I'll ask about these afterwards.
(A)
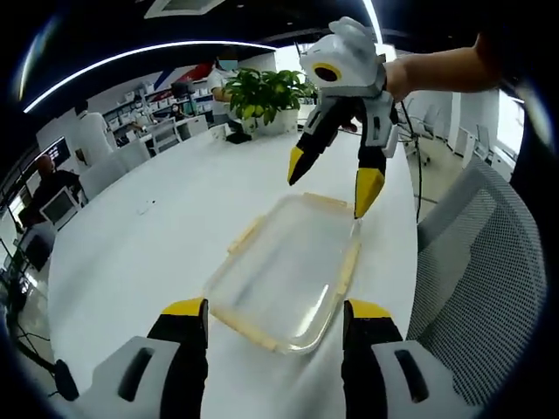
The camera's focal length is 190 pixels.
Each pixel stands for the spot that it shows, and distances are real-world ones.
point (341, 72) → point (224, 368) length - 0.310 m
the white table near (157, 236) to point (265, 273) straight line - 0.243 m
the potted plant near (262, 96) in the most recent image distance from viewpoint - 0.611 m
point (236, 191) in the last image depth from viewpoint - 0.403 m
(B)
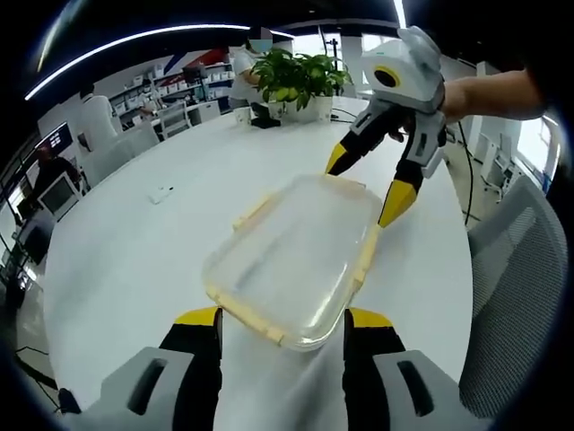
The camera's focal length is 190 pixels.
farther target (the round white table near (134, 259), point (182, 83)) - point (182, 83)
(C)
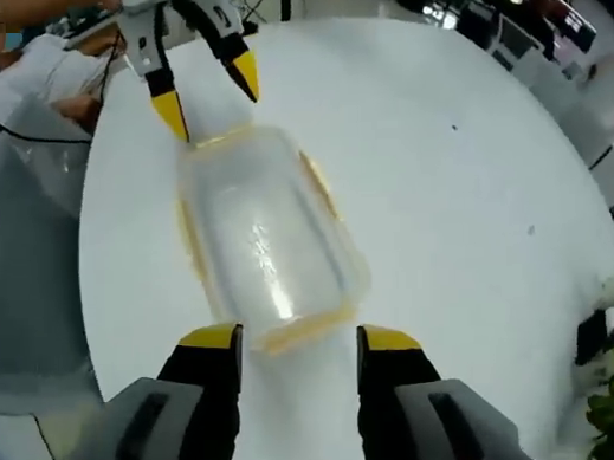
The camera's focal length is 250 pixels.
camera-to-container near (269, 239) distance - 0.246 m
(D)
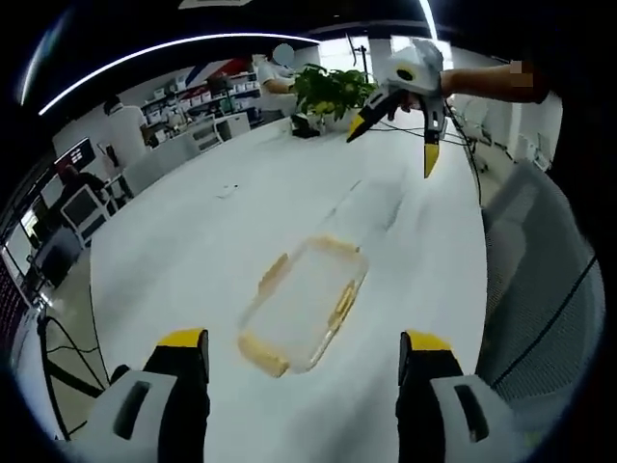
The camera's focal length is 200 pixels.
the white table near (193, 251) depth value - 0.344 m
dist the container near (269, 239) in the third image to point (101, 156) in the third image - 0.312 m
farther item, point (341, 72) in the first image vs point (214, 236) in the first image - point (214, 236) in the first image
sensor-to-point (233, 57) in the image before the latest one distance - 0.179 m
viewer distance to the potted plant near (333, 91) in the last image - 0.649 m
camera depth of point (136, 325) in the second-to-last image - 0.199 m
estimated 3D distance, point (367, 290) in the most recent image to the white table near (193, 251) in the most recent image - 0.309 m
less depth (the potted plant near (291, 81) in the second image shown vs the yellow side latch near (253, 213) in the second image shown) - the yellow side latch
